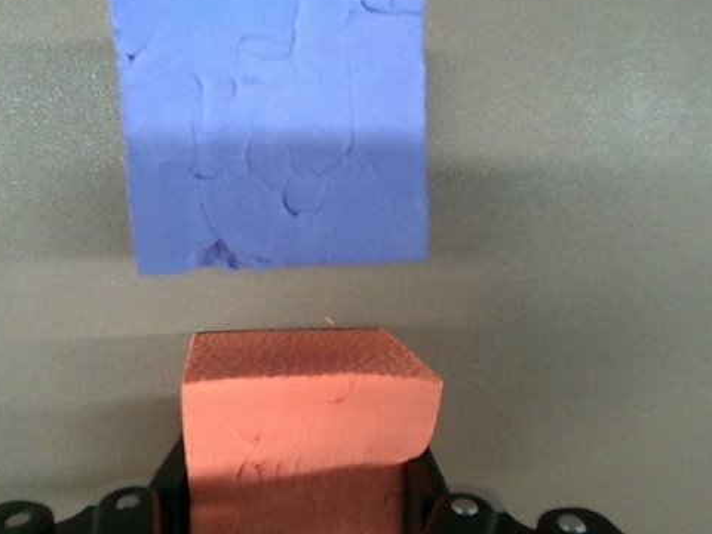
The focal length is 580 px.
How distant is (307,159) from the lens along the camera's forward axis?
0.382 ft

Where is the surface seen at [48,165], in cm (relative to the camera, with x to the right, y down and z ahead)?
(-8.8, -2.9, 16.1)

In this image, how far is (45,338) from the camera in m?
0.169

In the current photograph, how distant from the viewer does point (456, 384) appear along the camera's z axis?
0.197 meters

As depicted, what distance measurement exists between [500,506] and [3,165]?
196 millimetres

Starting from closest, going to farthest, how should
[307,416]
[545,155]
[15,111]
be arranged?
[307,416], [15,111], [545,155]

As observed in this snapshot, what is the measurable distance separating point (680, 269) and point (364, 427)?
13.9 cm

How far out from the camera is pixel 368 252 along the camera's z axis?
12.2 centimetres

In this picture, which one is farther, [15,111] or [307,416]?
[15,111]

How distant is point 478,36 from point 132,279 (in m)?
0.129

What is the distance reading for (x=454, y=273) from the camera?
190 millimetres

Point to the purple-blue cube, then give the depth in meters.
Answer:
(275, 117), 0.114 meters

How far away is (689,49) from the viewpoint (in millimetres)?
191

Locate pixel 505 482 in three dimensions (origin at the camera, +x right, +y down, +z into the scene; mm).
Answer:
(53, 77, 207)

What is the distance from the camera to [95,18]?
0.156m

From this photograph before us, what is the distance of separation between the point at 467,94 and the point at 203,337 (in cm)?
11.0

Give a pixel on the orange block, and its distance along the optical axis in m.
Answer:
(306, 467), 0.132 m

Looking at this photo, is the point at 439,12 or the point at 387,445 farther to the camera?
the point at 439,12

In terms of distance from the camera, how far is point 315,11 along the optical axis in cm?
11.2
